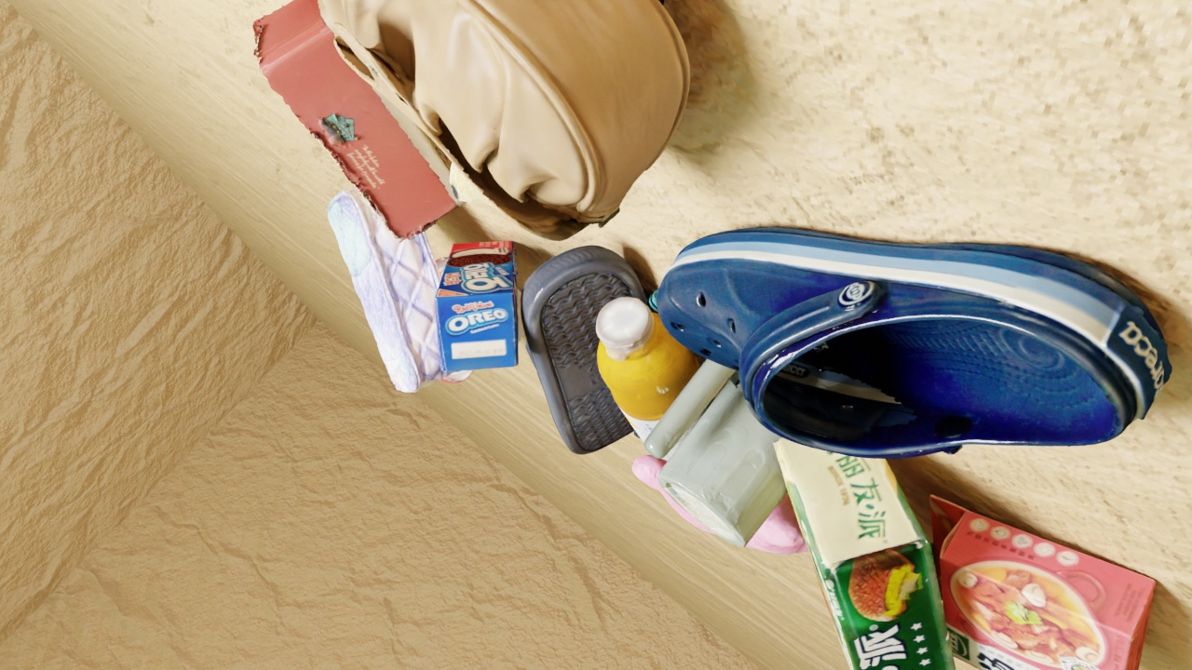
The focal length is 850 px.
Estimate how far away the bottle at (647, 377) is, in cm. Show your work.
Edges: (596, 318), (674, 401)
Real size across the line of sight ≈ 8.4 cm
Size in pixels = √((674 - 596)² + (401 - 318)²) = 114 px
Distance from the camera = focal length × real size / size in pixels = 850 × 8.4 / 114 = 62.6 cm
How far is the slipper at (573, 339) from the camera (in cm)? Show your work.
Edges: (585, 245), (585, 453)
Real size across the line of sight ≈ 16.8 cm
Size in pixels = 453 - 245 = 208 px
Distance from the camera = focal length × real size / size in pixels = 850 × 16.8 / 208 = 68.7 cm
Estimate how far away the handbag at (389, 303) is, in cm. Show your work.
Edges: (340, 191), (417, 391)
Real size across the line of sight ≈ 19.9 cm
Size in pixels = √((417 - 340)² + (391 - 191)²) = 214 px
Distance from the camera = focal length × real size / size in pixels = 850 × 19.9 / 214 = 79.0 cm
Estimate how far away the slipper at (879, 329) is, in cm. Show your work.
Edges: (668, 329), (1170, 368)
Real size across the line of sight ≈ 23.4 cm
Size in pixels = √((1170 - 668)² + (368 - 329)²) = 504 px
Distance from the camera = focal length × real size / size in pixels = 850 × 23.4 / 504 = 39.5 cm
